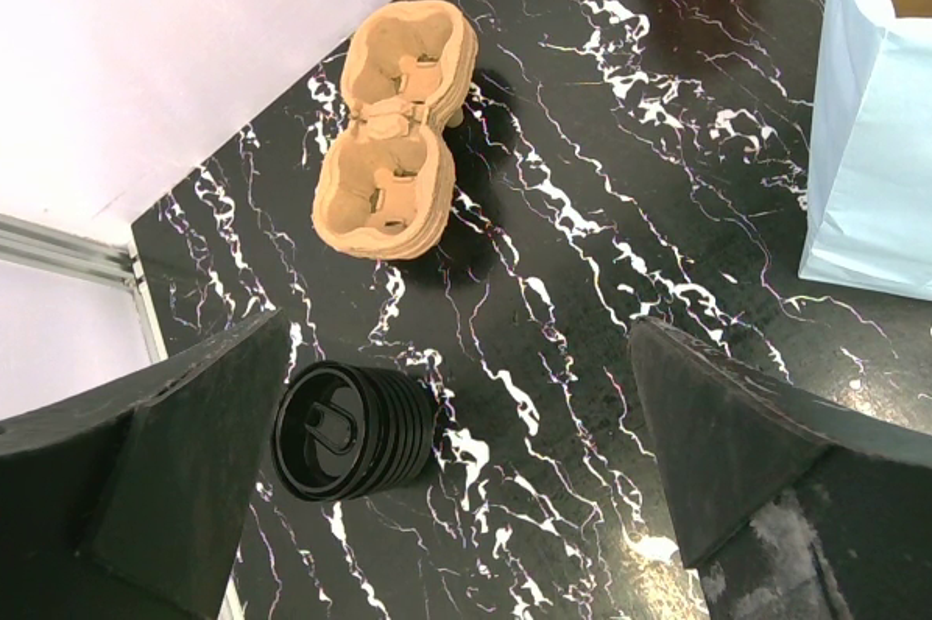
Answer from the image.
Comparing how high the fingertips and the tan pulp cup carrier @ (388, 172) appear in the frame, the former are lower.
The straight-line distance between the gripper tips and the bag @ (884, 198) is 20.2 centimetres.
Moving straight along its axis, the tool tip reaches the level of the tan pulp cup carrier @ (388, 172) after 30.0 centimetres.
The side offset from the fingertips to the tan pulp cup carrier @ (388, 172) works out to 6.4 centimetres left.
